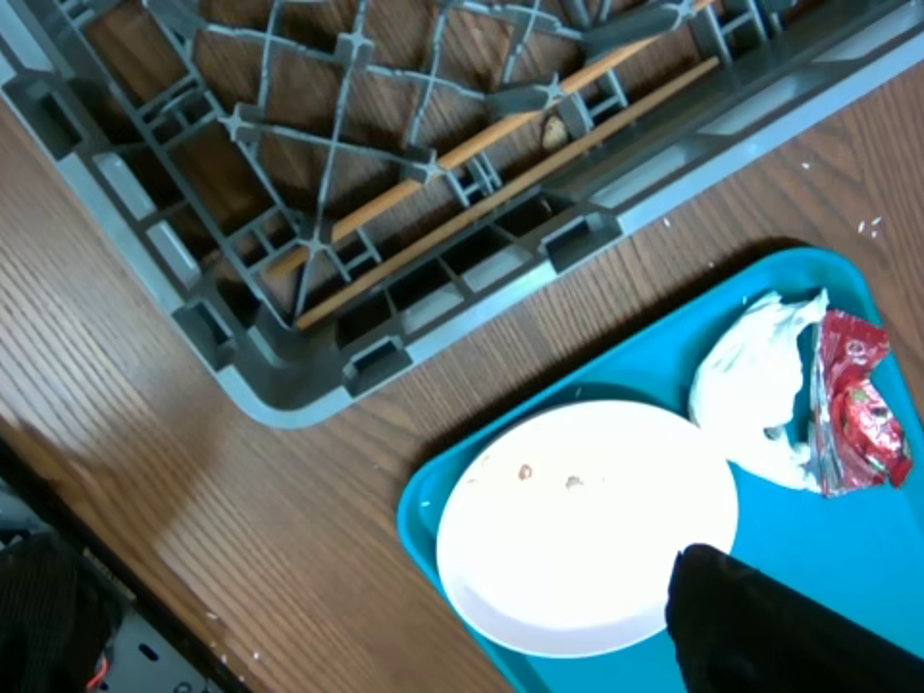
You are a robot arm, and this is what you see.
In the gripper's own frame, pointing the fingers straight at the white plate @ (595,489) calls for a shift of 0.138 m right and 0.177 m down.
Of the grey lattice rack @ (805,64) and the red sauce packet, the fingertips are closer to the grey lattice rack.
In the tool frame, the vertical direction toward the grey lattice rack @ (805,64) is up.
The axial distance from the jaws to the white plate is 0.239 m.
